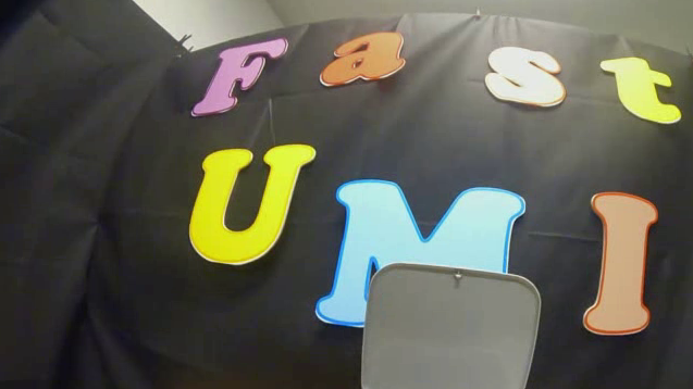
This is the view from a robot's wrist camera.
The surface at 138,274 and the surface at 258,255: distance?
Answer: 0.401 m
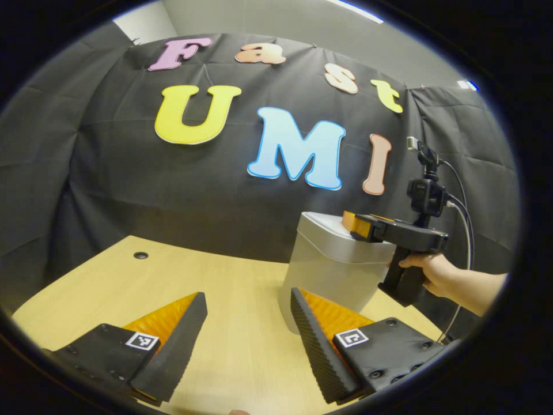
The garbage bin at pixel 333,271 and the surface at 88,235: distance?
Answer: 1.090 m
